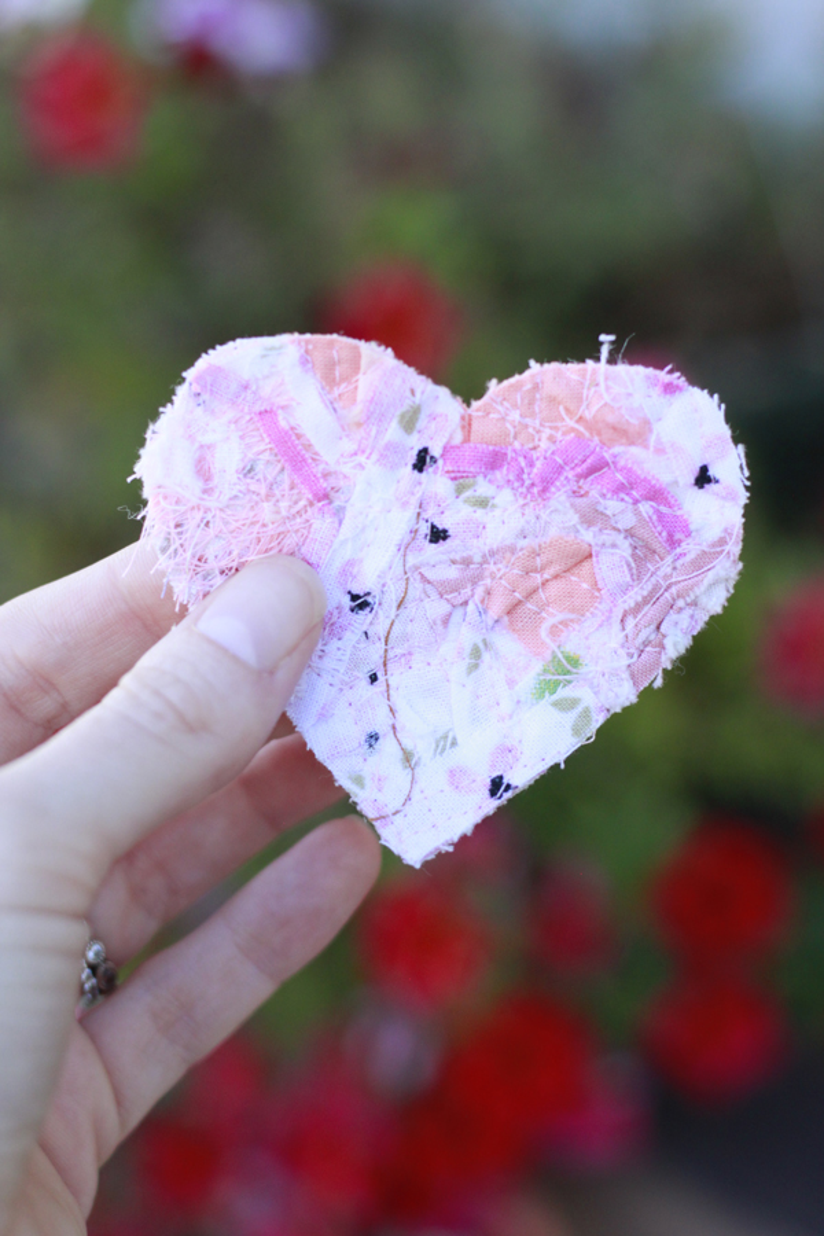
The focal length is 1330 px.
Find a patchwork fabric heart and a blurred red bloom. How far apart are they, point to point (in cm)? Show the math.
Patchwork fabric heart: pixel (453, 554), depth ≈ 18.7 cm
Blurred red bloom: pixel (490, 1102), depth ≈ 25.9 cm
Gap across the image ≈ 10.4 cm
Depth gap = 25.9 − 18.7 = 7.2 cm
Total distance = √(gap across the image² + depth gap²) = √(10.4² + 7.2²) = 12.6 cm
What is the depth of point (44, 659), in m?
0.209
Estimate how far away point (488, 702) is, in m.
0.186
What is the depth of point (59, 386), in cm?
34.0
